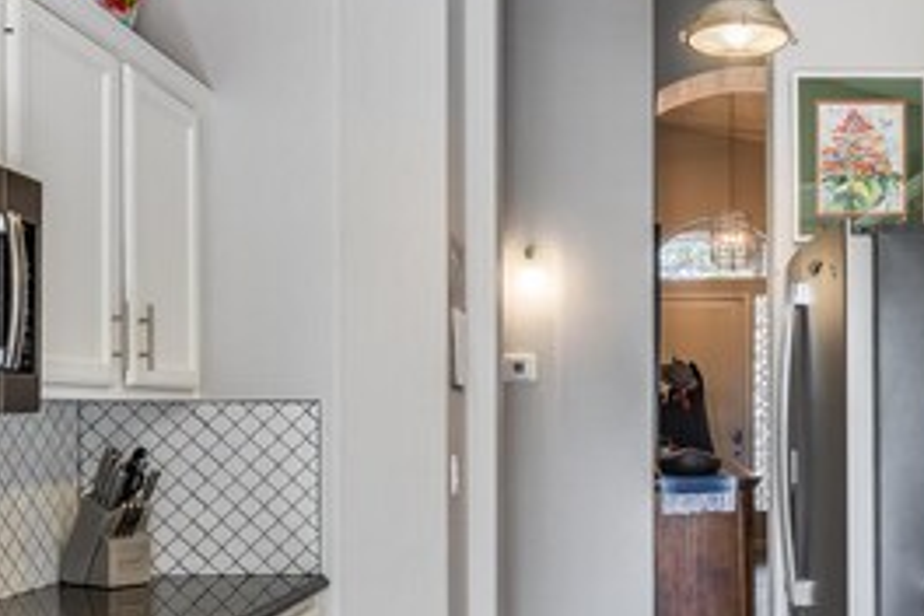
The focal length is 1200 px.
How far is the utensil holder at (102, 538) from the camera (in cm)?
288.9
